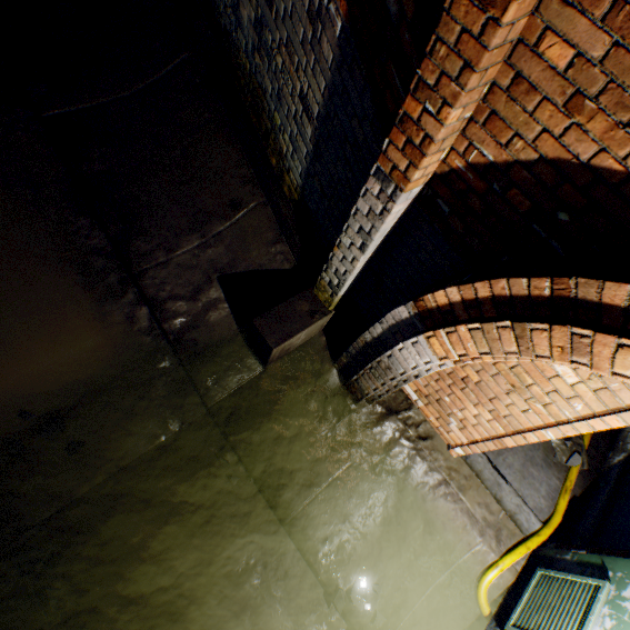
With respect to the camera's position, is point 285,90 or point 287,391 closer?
point 285,90

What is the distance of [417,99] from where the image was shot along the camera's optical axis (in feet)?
5.53

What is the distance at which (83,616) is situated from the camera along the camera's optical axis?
274 centimetres

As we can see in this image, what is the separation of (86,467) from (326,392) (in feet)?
7.04

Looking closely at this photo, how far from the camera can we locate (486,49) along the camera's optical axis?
1329 mm

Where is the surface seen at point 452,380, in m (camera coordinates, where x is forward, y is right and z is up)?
(3.05, 1.20, -0.57)

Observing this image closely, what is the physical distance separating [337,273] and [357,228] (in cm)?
56

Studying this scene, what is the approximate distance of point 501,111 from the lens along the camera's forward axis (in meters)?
1.59

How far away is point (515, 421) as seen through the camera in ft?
8.92

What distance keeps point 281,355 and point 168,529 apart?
5.65 ft

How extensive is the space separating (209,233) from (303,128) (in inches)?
52.9

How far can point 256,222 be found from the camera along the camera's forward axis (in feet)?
11.5

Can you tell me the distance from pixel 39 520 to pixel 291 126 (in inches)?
146

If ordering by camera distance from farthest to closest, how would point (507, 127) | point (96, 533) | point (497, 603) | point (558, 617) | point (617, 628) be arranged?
point (497, 603) > point (96, 533) > point (558, 617) > point (617, 628) > point (507, 127)

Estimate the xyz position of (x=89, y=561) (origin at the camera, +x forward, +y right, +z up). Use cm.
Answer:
(288, -174, -191)

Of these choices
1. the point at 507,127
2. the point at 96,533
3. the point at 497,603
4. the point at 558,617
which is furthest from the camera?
the point at 497,603

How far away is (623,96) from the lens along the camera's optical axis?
1199 millimetres

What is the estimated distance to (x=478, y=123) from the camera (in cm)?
170

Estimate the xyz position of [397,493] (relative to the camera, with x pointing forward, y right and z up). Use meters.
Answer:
(3.40, 0.79, -1.70)

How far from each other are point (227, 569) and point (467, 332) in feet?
9.17

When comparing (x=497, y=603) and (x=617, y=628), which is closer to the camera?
(x=617, y=628)

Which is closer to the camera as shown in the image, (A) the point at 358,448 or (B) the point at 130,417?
(B) the point at 130,417

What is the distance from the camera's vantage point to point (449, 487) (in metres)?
3.37
